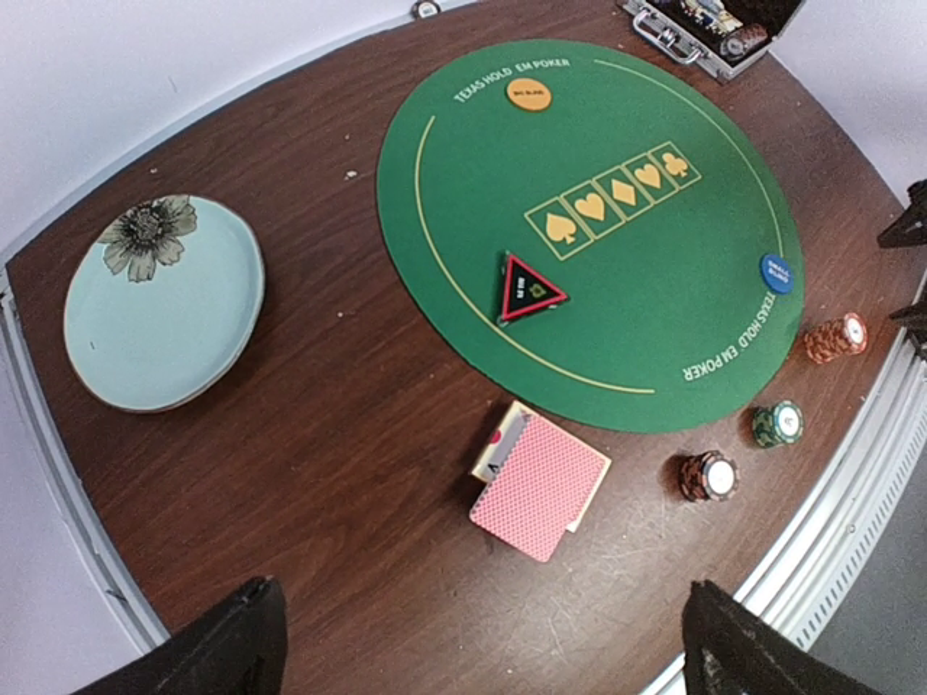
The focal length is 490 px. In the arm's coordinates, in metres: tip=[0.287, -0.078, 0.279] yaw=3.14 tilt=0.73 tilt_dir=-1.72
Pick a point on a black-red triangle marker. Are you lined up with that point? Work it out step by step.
Black-red triangle marker: at (529, 293)
Where the gripper would land if lowered vertically: (435, 538)
Error right in the image ≈ 0.074 m
Error up in the image ≈ 0.197 m
Image right, in the arm's axes = (cos(yaw), sin(yaw)) = (cos(3.14), sin(3.14)) = (-1.000, 0.002)
Image up, in the arm's axes = (-sin(yaw), cos(yaw)) = (-0.002, -1.000)
Move = error right · image right + error up · image up = 0.074 · (-1.000, 0.002) + 0.197 · (-0.002, -1.000) = (-0.074, -0.197) m
New position = tip + move = (0.287, -0.078) + (-0.074, -0.197) = (0.213, -0.275) m
Distance to move = √((-0.074)² + (-0.197)²) = 0.210 m
Lined up (within 0.02 m)? 0.210 ≥ 0.02, so no
